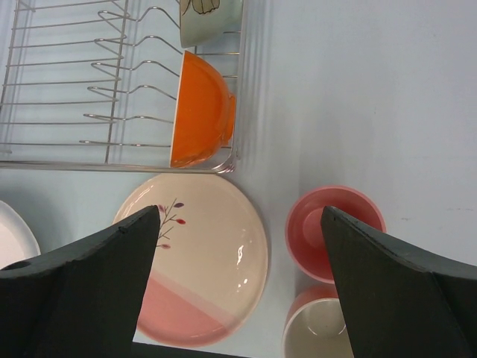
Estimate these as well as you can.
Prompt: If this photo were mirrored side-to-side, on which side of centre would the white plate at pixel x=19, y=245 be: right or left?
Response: right

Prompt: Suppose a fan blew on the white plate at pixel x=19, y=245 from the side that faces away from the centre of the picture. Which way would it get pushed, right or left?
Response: right

